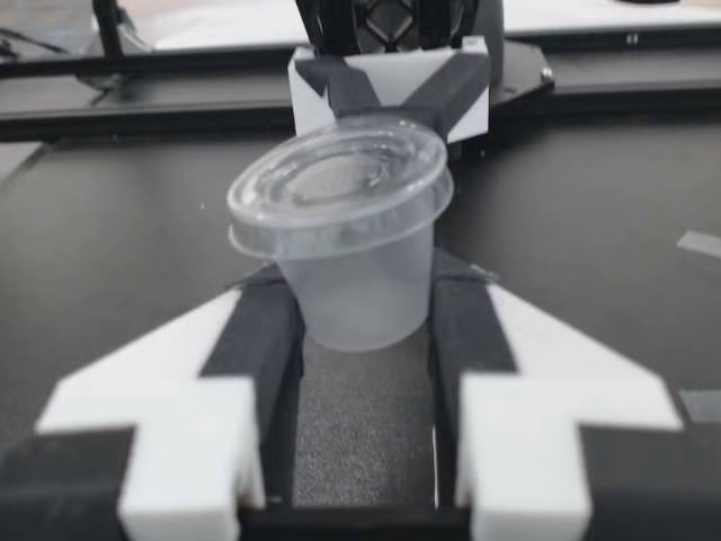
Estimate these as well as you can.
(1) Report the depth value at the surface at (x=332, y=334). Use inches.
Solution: 4.3 in
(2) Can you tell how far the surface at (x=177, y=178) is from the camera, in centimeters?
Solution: 54.2 cm
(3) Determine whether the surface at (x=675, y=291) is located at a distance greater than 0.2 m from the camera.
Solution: Yes
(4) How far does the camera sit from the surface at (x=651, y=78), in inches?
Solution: 27.0 in
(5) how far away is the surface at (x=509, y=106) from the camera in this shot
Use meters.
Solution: 0.583 m
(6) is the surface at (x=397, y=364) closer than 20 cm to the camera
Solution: No
